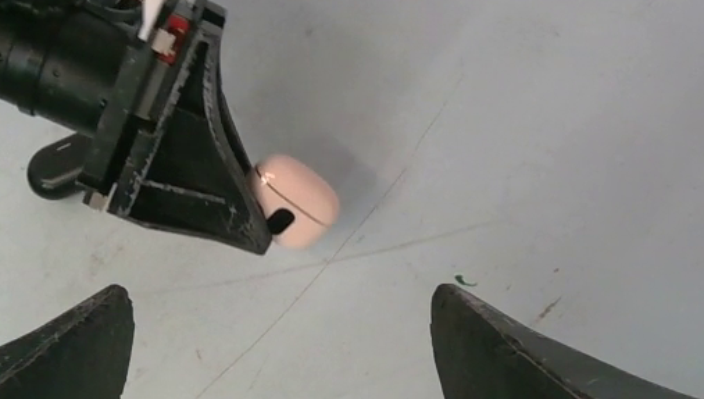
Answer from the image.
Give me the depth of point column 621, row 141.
37.8 centimetres.
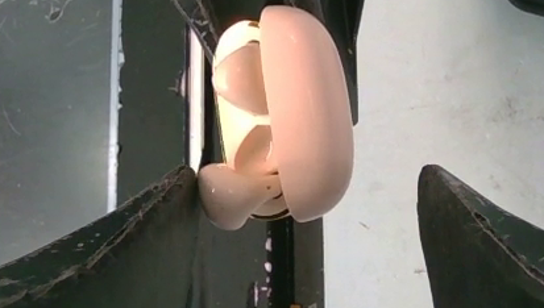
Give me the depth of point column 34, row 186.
44.5 centimetres.
